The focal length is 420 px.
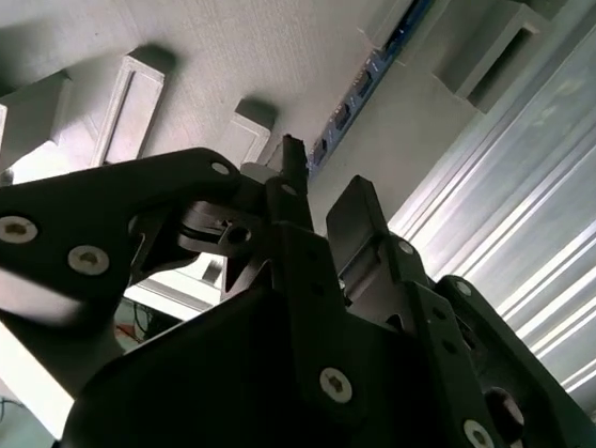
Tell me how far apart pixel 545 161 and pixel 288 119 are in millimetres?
120

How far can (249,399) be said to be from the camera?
67 millimetres

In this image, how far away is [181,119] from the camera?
0.184 m

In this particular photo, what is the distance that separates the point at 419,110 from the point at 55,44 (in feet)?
0.507

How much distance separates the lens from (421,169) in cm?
19.4

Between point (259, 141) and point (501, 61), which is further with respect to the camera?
point (259, 141)

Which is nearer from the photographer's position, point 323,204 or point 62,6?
point 62,6

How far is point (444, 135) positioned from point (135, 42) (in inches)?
5.36

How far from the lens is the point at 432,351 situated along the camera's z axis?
0.084m

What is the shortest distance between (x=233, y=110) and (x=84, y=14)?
0.069 meters

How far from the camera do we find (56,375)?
0.210 feet

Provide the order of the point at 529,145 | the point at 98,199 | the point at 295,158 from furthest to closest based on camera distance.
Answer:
1. the point at 529,145
2. the point at 295,158
3. the point at 98,199

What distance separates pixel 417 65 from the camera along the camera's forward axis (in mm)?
168

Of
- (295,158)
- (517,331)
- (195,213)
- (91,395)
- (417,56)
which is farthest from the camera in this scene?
(517,331)

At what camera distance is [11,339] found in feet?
0.218

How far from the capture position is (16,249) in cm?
6.7

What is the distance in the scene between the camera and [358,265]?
0.127 m

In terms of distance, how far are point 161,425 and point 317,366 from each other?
0.082ft

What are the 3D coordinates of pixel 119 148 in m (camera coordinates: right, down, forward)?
(-0.079, -0.034, 0.184)

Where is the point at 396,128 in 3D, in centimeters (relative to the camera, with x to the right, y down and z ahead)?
(4.3, -4.2, 18.4)

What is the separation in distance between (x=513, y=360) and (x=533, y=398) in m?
0.010

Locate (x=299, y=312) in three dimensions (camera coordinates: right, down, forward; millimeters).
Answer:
(0, 16, 78)

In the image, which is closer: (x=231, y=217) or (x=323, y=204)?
(x=231, y=217)
